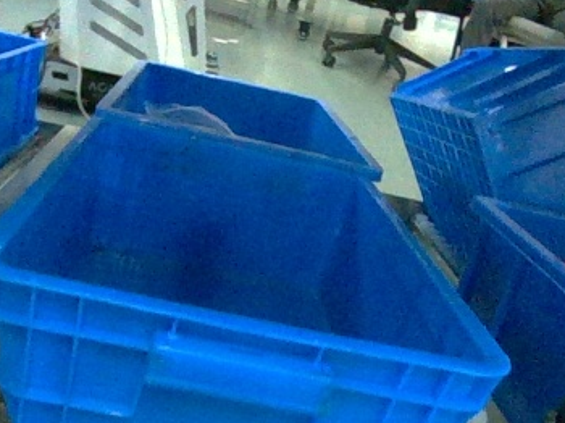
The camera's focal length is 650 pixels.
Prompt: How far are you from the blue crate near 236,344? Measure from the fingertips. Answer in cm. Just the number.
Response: 26.4

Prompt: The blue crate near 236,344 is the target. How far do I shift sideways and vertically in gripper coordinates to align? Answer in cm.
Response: 0.1 right, 15.0 down

